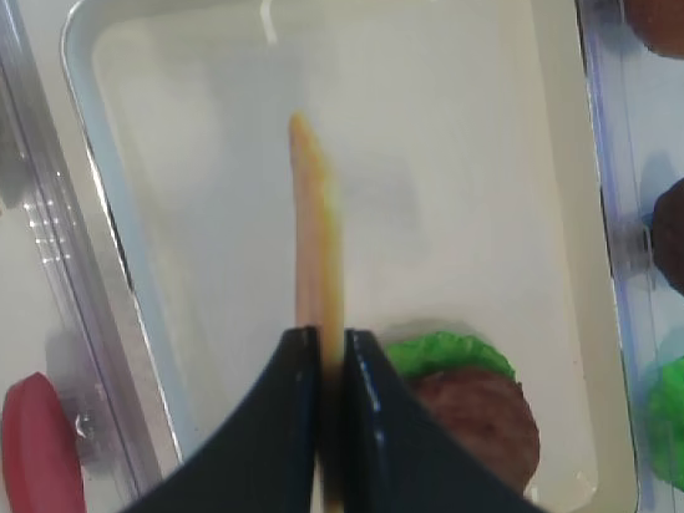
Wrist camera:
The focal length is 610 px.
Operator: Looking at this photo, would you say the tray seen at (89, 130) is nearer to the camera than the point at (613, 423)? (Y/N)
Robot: Y
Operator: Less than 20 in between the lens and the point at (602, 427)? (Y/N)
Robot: Y
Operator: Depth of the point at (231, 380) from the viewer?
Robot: 12.7 in
